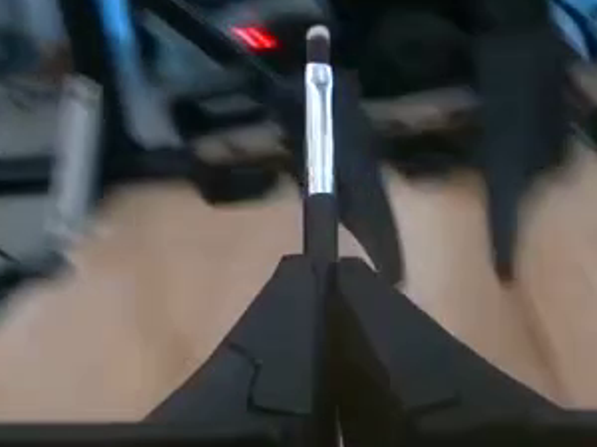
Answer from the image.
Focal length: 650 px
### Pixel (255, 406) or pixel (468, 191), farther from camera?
pixel (468, 191)

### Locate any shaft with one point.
(319, 247)

